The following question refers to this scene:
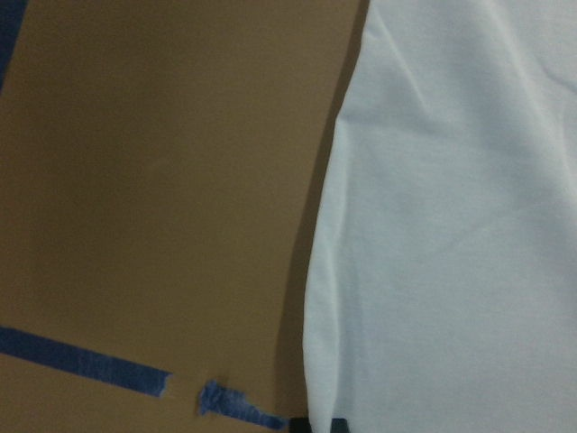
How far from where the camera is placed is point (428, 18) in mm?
155

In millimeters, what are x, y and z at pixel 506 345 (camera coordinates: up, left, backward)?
(-47, -81, -157)

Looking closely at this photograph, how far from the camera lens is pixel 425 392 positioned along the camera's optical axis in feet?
0.513

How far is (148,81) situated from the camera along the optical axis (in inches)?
6.07

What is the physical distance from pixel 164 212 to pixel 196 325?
4.3cm

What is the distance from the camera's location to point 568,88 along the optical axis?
0.156 m

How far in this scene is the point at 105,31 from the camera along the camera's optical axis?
0.154 m

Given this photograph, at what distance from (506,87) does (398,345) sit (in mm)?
104

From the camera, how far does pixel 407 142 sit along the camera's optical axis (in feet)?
0.510

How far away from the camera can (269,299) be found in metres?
0.155

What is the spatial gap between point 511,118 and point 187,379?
154 millimetres

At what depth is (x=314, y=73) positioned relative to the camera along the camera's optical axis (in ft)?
0.508

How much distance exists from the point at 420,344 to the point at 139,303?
4.15 inches

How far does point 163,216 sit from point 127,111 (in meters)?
0.041

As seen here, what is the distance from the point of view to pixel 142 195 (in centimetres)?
15.4

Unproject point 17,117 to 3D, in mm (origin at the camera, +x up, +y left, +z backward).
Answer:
(37, 100, -154)

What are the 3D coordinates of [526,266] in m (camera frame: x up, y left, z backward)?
(-0.018, -0.089, -0.156)
